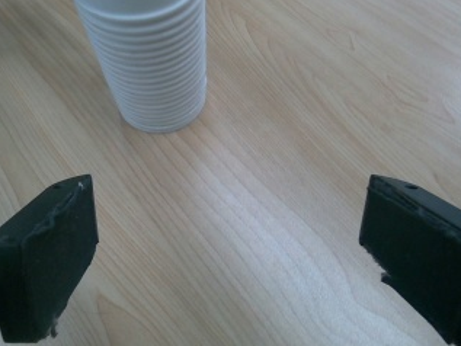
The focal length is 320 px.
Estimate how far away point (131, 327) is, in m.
0.189
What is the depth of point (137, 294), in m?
0.197
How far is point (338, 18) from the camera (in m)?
0.292
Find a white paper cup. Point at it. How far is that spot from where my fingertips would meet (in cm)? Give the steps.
Where the fingertips would meet: pixel (225, 189), depth ~ 11.2 cm
White paper cup: pixel (146, 29), depth ~ 15.7 cm
Ahead = object depth - fingertip depth = 15.7 - 11.2 = 4.5 cm
Right of the fingertips ~ -3.6 cm
Down from the fingertips ~ -7.7 cm
Total distance = sqrt(ahead**2 + right**2 + down**2) = sqrt(4.5**2 + (-3.6)**2 + (-7.7)**2) = 9.6 cm
